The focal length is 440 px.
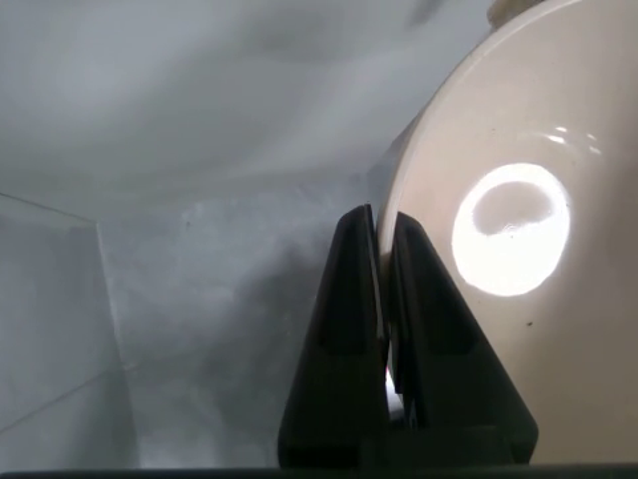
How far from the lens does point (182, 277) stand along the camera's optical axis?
721 mm

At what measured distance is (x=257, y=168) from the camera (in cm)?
51.1

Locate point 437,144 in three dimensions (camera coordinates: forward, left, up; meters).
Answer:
(0.136, -0.038, 0.030)

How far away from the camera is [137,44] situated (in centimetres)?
23.2

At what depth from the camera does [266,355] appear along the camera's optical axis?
73.0 cm

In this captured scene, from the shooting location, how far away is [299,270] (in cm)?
74.4

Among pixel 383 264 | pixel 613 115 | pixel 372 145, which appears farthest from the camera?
pixel 372 145

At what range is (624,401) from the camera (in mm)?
153

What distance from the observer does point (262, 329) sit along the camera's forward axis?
0.732 metres

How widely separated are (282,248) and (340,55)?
48.0 cm

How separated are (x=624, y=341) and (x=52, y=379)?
1.841 feet

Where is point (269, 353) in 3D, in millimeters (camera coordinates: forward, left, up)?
(730, 82, -191)

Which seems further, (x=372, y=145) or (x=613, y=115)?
(x=372, y=145)

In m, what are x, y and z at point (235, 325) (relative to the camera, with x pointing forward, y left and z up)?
(0.727, 0.136, -0.143)

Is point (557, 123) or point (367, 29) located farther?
point (367, 29)

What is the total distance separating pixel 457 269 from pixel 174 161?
326 millimetres

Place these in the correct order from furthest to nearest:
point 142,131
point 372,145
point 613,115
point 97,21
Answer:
point 372,145 → point 142,131 → point 97,21 → point 613,115

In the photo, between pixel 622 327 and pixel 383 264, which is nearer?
pixel 383 264

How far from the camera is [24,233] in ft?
1.668

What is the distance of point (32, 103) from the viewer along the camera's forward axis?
26.6cm

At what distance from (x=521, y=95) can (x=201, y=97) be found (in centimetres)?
22.5

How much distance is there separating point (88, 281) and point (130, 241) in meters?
0.093

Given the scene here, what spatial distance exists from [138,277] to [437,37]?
1.944ft
